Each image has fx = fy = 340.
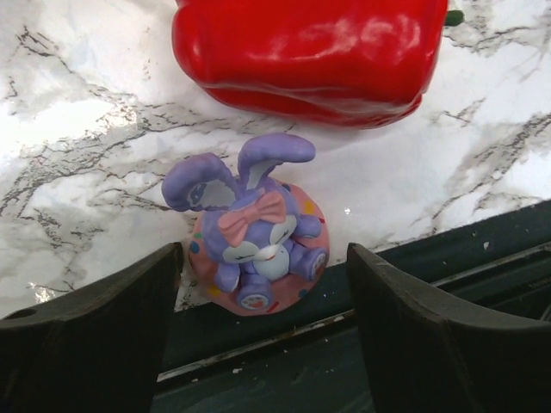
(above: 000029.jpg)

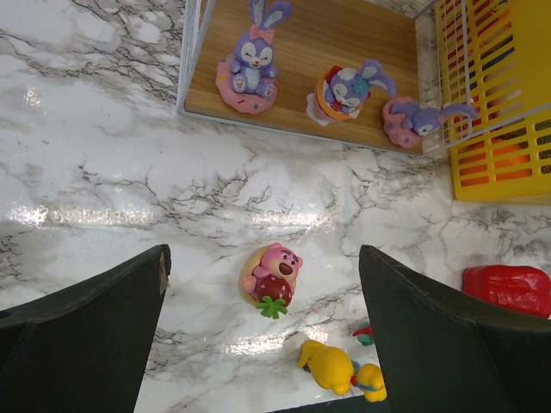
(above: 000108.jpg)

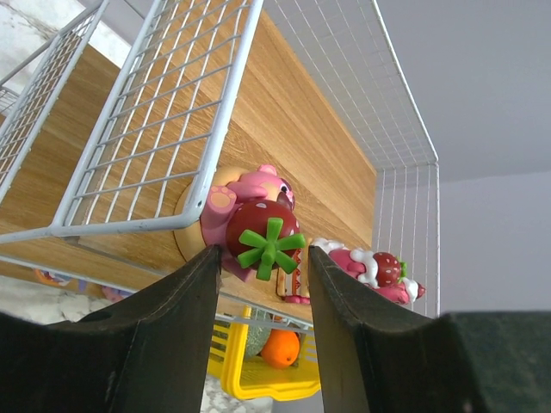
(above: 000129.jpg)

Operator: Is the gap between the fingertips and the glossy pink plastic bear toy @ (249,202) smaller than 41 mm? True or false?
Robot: true
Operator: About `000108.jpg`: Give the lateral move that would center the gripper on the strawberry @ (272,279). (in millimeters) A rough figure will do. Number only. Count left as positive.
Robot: -2
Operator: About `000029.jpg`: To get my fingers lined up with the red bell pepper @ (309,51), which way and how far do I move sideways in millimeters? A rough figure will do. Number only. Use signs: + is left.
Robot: -16
